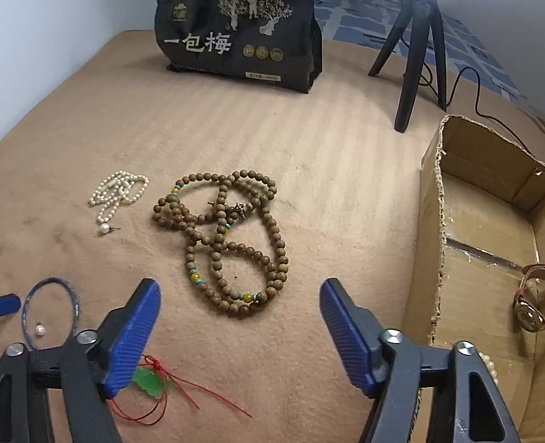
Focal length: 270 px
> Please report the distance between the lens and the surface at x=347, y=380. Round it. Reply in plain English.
From the viewpoint of this photo, the surface at x=347, y=380 is 14cm away.
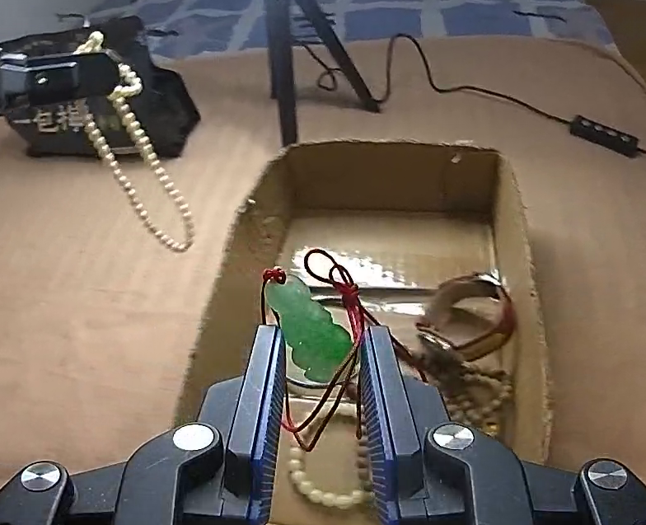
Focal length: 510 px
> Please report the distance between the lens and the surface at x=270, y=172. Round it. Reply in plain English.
From the viewpoint of this photo, the surface at x=270, y=172 is 35cm away.
